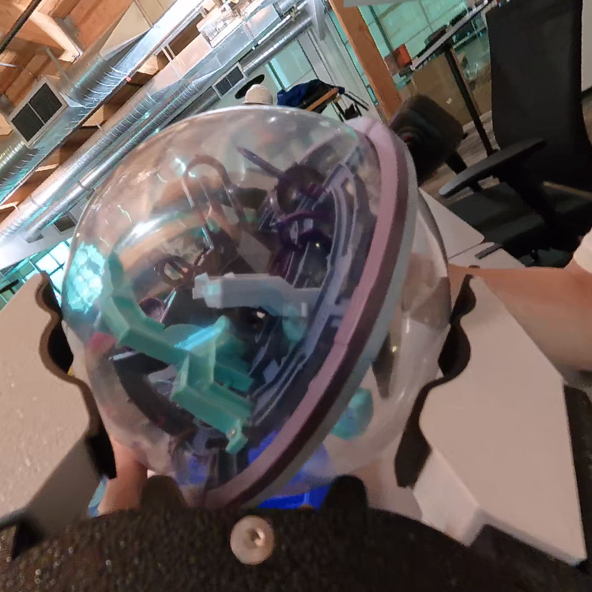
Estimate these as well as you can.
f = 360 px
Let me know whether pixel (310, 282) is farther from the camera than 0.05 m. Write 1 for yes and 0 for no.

1

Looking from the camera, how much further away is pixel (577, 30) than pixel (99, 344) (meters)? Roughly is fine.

0.81

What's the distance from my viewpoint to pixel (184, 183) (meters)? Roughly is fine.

0.11

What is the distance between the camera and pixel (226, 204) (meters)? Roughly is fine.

0.11

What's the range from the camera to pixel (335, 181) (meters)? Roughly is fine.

0.11

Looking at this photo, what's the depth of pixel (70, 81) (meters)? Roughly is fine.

3.23

